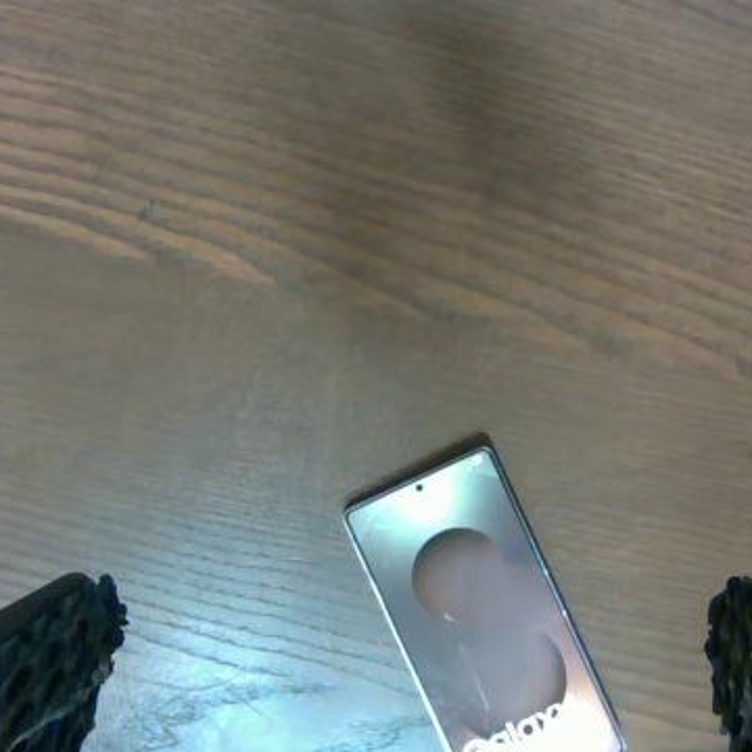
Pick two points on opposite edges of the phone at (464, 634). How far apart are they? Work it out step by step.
Real size ≈ 8.0 cm
Edge pixels: (407, 660), (558, 592)
Size in pixels = √((558 - 407)² + (660 - 592)²) = 166 px
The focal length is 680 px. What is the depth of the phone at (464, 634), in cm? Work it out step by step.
Distance = focal length × real size / size in pixels = 680 × 8.0 / 166 = 32.8 cm
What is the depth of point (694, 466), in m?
0.348
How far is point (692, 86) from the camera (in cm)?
36.4
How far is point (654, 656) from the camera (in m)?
0.337
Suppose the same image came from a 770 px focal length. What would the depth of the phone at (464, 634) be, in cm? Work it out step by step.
Distance = focal length × real size / size in pixels = 770 × 8.0 / 166 = 37.1 cm
